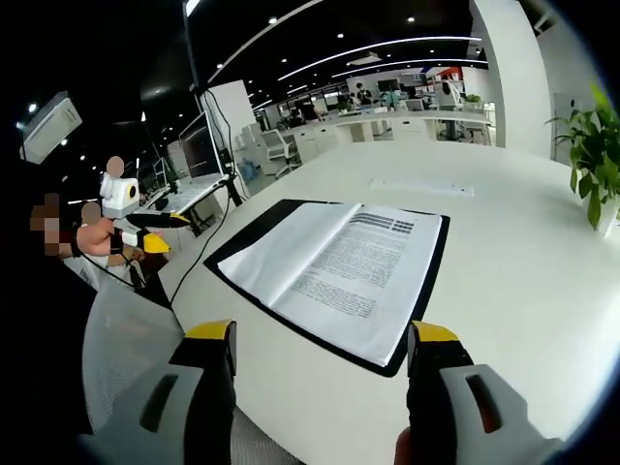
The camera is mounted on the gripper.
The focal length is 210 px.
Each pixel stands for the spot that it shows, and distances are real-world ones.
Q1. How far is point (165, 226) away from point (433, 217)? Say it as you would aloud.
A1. Fifty-three centimetres.

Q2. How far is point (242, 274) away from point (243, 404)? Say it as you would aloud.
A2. Twenty-five centimetres.

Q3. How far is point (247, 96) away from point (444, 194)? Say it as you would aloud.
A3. Five hundred eighteen centimetres.

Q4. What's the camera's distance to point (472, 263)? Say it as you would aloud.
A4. Twenty-five centimetres.

